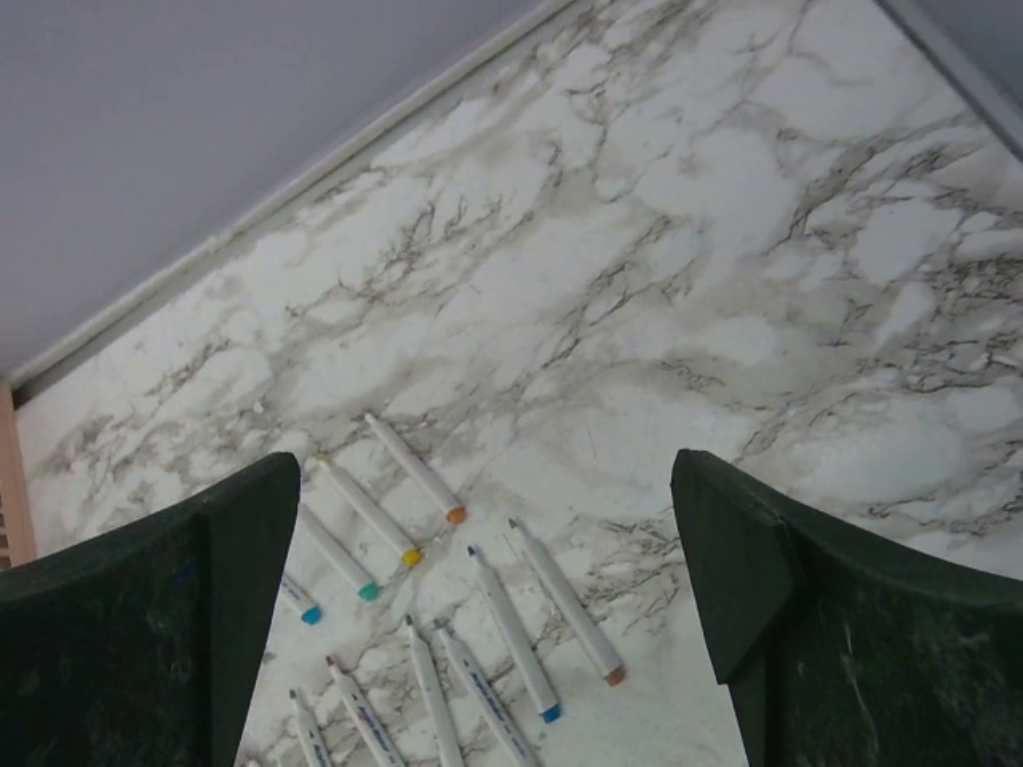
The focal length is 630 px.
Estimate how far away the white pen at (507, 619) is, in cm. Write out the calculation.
Real size ≈ 11.2 cm
Edge pixels: (474, 546), (553, 721)
Apparent size = √((553 - 474)² + (721 - 546)²) = 192 px
Distance = focal length · real size / apparent size = 630 · 11.2 / 192 = 36.8 cm
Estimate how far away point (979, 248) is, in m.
0.337
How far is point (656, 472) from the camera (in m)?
0.375
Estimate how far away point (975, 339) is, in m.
0.328
